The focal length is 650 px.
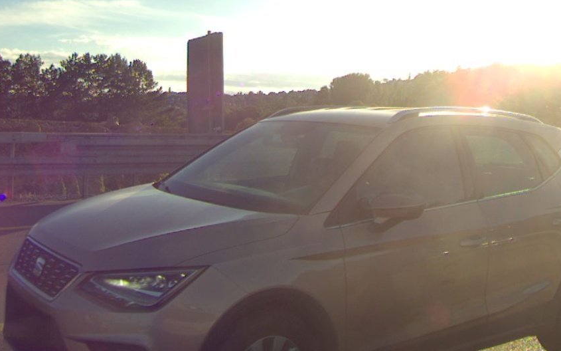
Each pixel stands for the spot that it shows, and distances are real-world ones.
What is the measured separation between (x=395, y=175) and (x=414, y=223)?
1.55 m

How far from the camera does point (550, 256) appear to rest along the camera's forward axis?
14.0 feet

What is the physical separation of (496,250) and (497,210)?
23cm

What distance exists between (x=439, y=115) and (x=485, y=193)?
27.7 inches

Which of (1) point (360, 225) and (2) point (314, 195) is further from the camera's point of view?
(2) point (314, 195)

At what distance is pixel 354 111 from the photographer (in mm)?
4888

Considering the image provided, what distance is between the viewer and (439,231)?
3.61 metres

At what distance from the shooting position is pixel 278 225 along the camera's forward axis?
331cm

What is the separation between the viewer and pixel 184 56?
14.1 meters

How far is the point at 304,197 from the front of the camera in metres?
3.76

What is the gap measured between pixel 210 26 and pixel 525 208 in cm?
1012

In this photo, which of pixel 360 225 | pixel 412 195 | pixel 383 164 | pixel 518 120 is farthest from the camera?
pixel 383 164

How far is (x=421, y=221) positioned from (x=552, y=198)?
112cm

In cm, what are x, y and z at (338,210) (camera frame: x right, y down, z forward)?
(27, 16, 333)

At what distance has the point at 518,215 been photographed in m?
4.06

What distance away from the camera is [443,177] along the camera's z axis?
3.76 meters

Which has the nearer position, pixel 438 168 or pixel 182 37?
pixel 438 168

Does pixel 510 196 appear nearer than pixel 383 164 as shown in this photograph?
Yes

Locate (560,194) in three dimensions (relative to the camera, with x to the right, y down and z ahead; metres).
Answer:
(1.67, 0.09, 4.36)

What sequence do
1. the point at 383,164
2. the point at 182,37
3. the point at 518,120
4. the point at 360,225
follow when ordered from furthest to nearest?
the point at 182,37 > the point at 383,164 > the point at 518,120 > the point at 360,225

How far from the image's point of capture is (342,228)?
3323 millimetres

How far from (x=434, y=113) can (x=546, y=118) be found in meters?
0.89

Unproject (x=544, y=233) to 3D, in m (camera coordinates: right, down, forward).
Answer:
(1.50, 0.30, 4.16)
